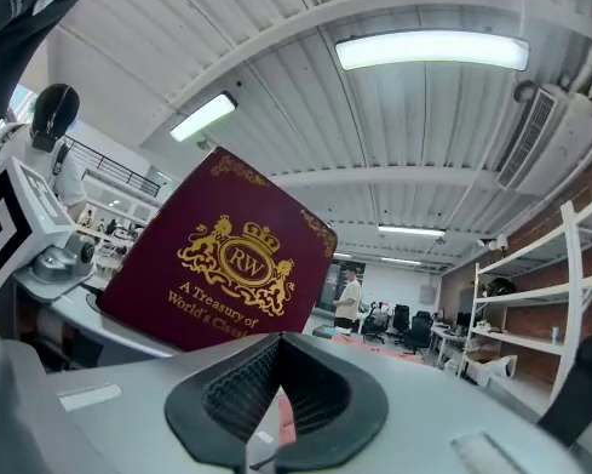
distance from camera to the surface at column 277, row 123 in feet? A rough figure will do. Leave out the unit.
7
The surface at column 293, row 107 from the surface at column 446, row 221, distance in feet? A rough figure will do. Leave out the unit.
11
whats closer to the camera the surface at column 446, row 221 or the surface at column 302, row 298
surface at column 302, row 298
Less than 4 feet between the lens and the surface at column 407, row 182?
nope
Is the surface at column 293, row 107 or is the surface at column 298, row 262 the farther one from the camera?
surface at column 293, row 107
